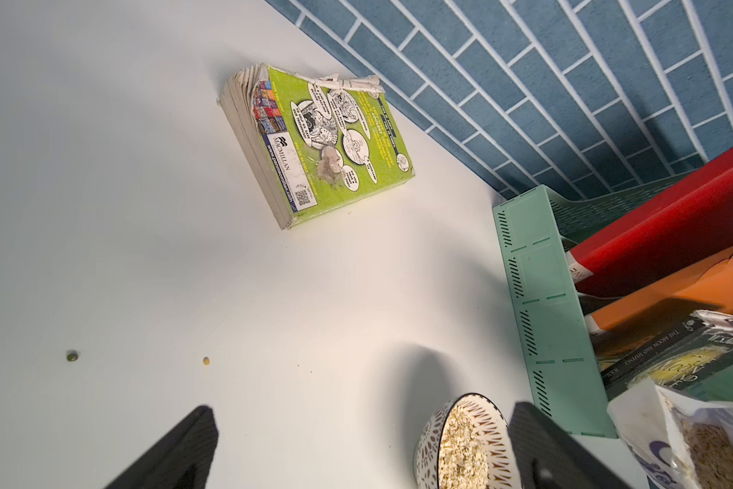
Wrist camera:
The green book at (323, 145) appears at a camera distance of 29 centimetres.
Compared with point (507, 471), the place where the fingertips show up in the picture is higher.
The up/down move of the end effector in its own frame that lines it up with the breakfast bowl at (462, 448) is 20 centimetres down.
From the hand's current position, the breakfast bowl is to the right.
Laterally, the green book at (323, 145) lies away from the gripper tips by 4 centimetres to the left.
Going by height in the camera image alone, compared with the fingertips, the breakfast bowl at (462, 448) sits lower.
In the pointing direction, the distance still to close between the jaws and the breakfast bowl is 10 centimetres.
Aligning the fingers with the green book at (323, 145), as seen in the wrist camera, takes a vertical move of 3 centimetres up.
